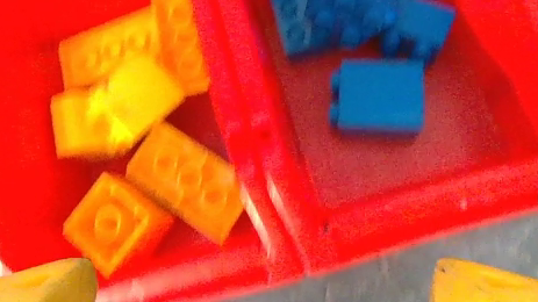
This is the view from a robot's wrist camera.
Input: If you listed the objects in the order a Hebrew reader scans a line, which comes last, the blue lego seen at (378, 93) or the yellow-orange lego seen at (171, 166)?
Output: the yellow-orange lego
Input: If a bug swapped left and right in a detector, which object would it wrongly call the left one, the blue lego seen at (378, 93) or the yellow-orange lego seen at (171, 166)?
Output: the blue lego
